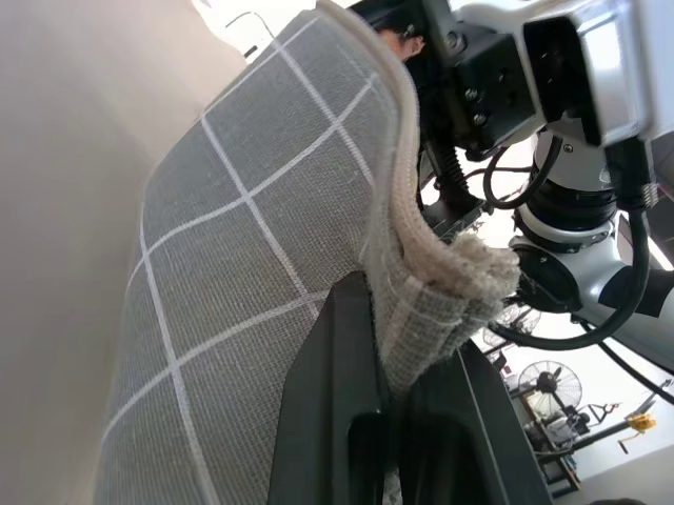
Operator: Range to the spot at pixel (433,241) (millimeters)? Format: JSON
Robot: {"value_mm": 61}
Operator: depth of the spot at pixel (500,84)
I need it in millimeters. Format: JSON
Robot: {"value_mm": 154}
Operator: How much distance separates the camera from the spot at pixel (437,87) (millimeters)? Format: JSON
Robot: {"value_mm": 160}
